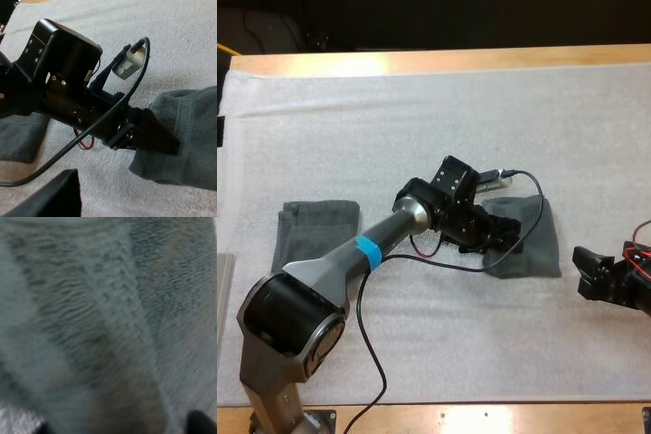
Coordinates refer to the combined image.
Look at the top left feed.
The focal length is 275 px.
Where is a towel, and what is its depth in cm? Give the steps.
Position in the image: (199, 140)
Endpoints: (180, 185), (193, 89)
Size in pixels = sqrt((193 - 180)^2 + (185 - 89)^2) = 97 px
Real size ≈ 14.5 cm
Distance = focal length * real size / size in pixels = 275 * 14.5 / 97 = 41.1 cm
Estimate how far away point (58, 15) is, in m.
0.67
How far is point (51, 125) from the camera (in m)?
0.52
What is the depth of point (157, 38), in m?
0.50
